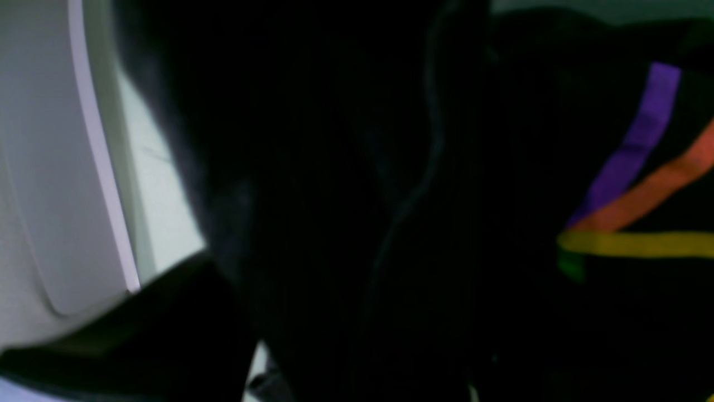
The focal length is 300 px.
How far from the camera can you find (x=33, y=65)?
1.150 feet

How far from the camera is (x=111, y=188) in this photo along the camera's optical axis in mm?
437

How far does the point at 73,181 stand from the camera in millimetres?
423

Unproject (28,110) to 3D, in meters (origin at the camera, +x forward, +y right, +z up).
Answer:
(0.361, -0.408, 0.114)

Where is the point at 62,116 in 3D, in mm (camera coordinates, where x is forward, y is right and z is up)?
(389, -393, 114)

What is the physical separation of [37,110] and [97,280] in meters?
0.273

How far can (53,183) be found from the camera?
40.4 centimetres

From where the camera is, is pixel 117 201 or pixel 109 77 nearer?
pixel 109 77

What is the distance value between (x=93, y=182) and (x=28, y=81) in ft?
0.477

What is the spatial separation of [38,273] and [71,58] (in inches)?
11.90

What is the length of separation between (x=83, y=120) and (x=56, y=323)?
32.1 cm

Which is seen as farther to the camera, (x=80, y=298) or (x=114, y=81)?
(x=80, y=298)

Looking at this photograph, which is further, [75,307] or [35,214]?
[75,307]

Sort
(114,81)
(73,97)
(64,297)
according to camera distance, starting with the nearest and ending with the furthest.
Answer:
(114,81) < (73,97) < (64,297)

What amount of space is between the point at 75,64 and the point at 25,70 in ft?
0.161

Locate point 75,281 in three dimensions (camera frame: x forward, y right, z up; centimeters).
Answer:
(46.7, -45.1, -12.2)

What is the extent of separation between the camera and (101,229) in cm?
47.3

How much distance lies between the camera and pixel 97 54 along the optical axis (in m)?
0.332

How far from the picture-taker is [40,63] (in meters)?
0.355

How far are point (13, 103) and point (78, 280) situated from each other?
27.2cm

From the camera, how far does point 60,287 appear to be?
453mm

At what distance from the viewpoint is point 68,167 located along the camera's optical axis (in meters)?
0.413

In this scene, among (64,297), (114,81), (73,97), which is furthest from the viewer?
(64,297)
